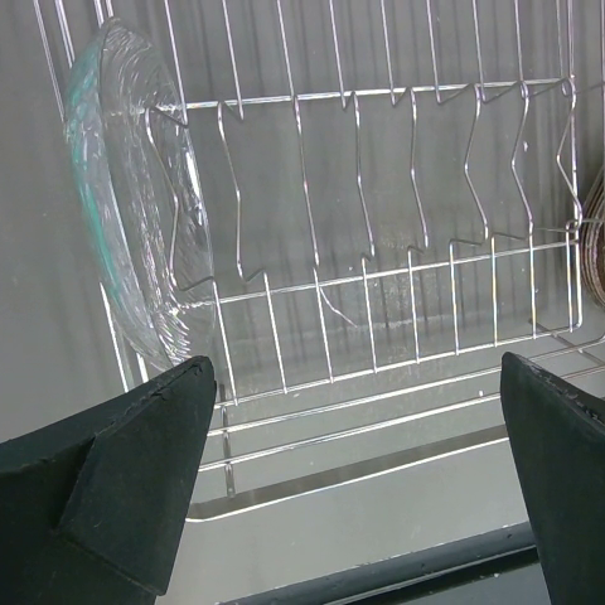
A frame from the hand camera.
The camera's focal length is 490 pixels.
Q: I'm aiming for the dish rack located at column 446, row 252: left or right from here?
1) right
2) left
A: 1
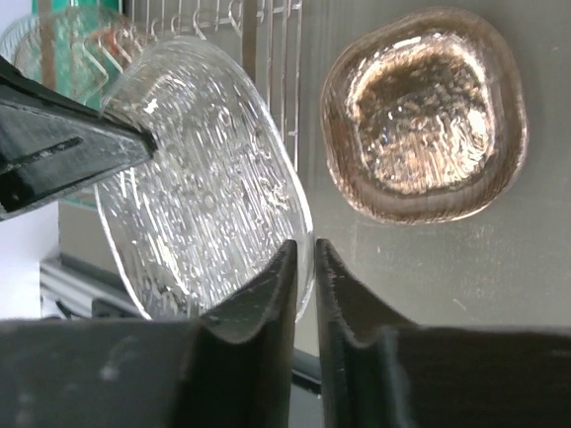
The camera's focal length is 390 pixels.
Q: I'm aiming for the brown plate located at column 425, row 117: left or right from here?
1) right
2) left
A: 1
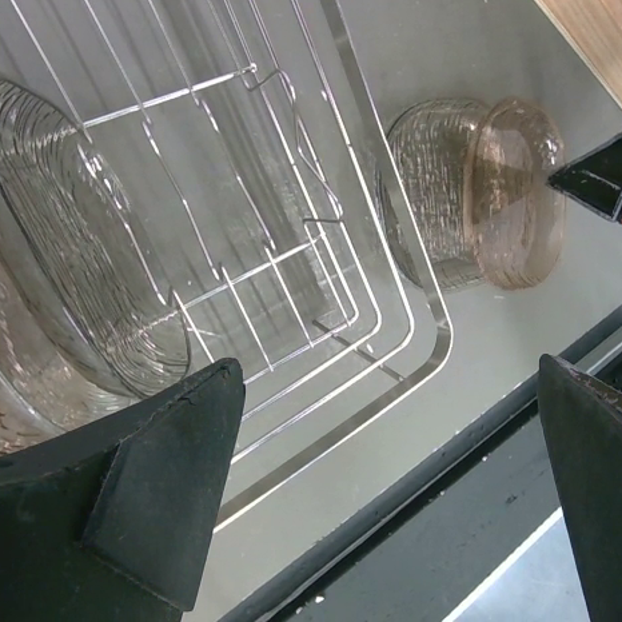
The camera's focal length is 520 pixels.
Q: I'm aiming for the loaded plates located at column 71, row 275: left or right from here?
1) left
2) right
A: 1
